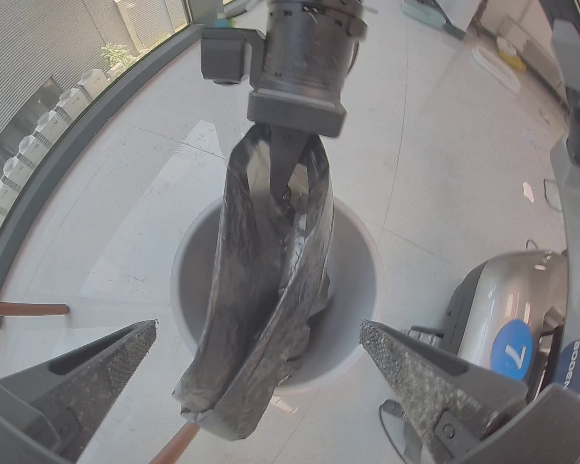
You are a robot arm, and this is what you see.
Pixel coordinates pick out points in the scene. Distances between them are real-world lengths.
distance point (416, 189) to point (179, 199): 64.3 centimetres
more distant: point (179, 199) or point (247, 72): point (179, 199)
point (352, 316) depth value: 25.3 centimetres
measured distance point (132, 313) to point (172, 407): 22.8 centimetres
Euclidean distance point (352, 316) to point (247, 72): 26.6 centimetres
depth of point (416, 189): 57.5 centimetres
